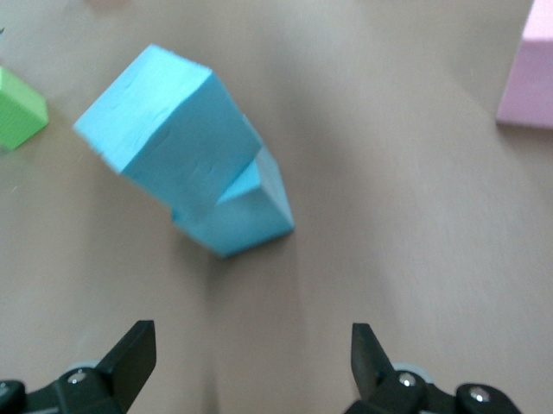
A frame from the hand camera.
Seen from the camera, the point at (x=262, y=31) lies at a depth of 14 inches.
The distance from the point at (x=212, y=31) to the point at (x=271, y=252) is 11 inches.
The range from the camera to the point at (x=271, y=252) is 10 inches.
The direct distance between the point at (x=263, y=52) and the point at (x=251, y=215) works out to 8 inches.
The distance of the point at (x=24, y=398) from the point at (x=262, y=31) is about 14 inches.
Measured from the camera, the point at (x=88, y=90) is 17 inches away.
